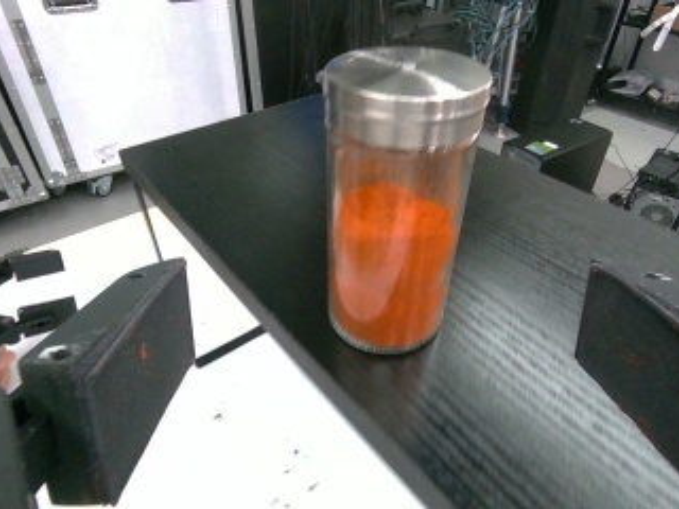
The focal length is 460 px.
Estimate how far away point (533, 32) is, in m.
2.154
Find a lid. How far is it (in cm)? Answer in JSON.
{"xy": [406, 94], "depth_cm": 11.7}
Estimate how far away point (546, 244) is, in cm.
23.1
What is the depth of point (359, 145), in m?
0.127
